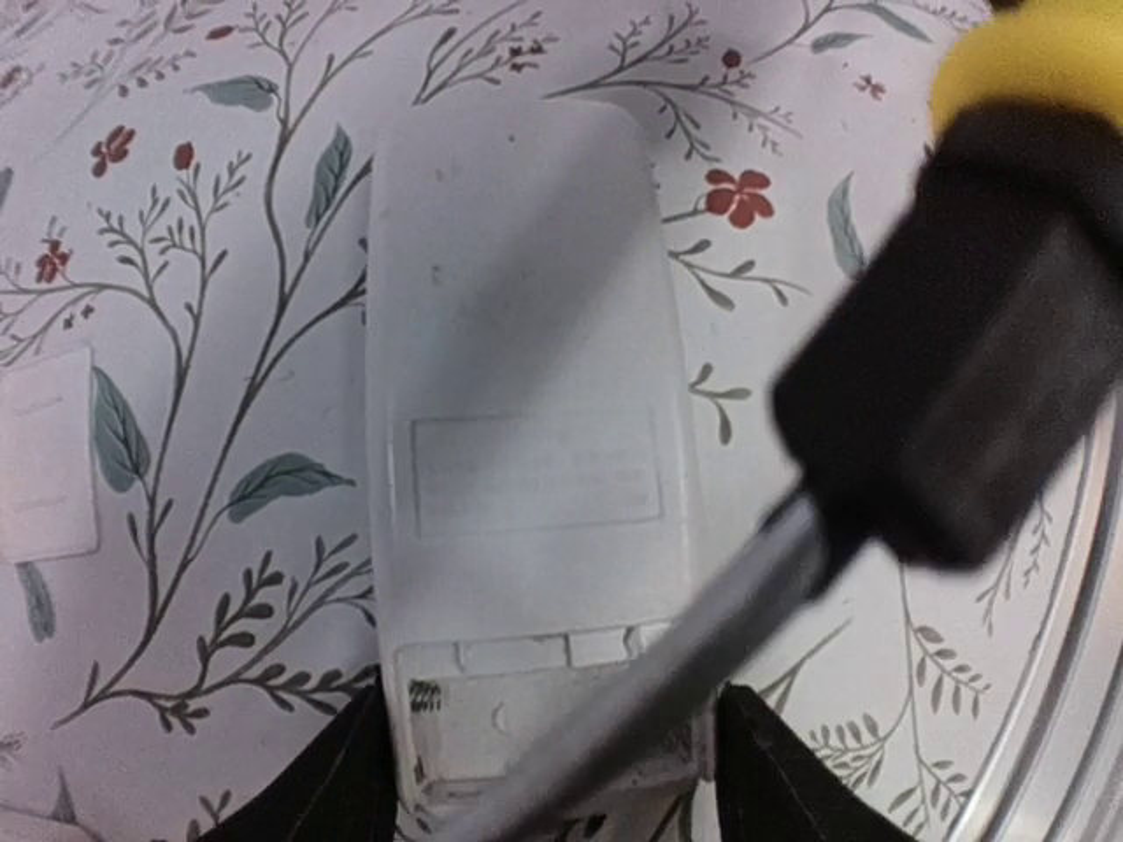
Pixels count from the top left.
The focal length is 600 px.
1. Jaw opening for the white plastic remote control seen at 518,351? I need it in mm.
Approximately 52 mm.
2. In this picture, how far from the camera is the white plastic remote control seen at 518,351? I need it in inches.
Approximately 3.8 in.
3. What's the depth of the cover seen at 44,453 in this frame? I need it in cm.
Approximately 10.4 cm.
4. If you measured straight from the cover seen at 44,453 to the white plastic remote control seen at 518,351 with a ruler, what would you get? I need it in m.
Approximately 0.115 m.
